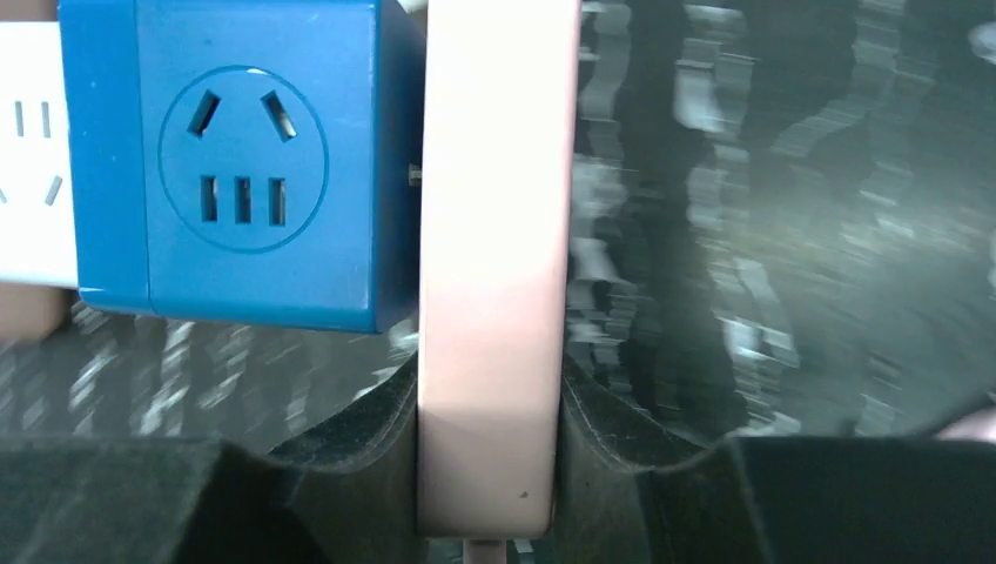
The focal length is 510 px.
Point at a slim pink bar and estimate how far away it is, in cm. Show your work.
Location: (503, 52)
Edge pixels: (422, 264), (565, 271)
Span in the image = √((565 - 422)² + (271 - 264)²) = 143 px
True span ≈ 2.8 cm
Depth = focal length · true span / span in the image = 510 · 2.8 / 143 = 10.0 cm
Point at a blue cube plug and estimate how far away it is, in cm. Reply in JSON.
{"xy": [247, 99], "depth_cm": 9.0}
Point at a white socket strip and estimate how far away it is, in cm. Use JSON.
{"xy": [35, 182], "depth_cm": 11.0}
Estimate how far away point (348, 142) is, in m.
0.092
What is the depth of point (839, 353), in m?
0.190
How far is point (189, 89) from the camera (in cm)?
9.0
